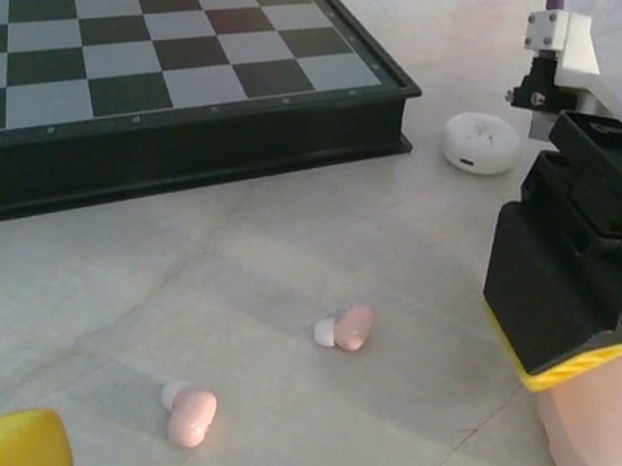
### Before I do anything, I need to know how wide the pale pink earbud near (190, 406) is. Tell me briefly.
About 0.018 metres, judging by the image.

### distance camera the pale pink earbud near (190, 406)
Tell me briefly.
It's roughly 0.221 metres from the lens.

